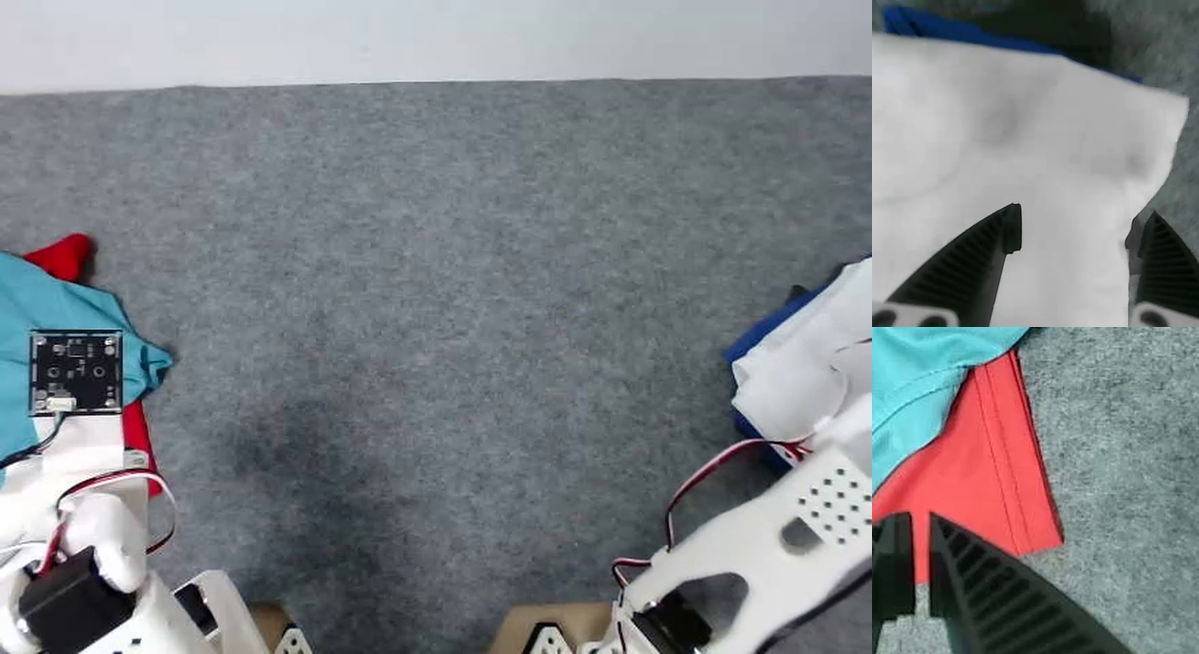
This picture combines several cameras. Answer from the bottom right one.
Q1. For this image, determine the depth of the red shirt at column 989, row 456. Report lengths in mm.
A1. 266 mm.

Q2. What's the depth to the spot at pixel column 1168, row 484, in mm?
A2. 253 mm.

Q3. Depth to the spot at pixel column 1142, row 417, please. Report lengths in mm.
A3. 259 mm.

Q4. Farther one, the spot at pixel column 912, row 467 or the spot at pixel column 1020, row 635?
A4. The spot at pixel column 912, row 467.

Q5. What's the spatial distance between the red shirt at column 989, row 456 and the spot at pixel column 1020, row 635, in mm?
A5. 171 mm.

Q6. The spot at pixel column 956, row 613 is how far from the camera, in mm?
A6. 109 mm.

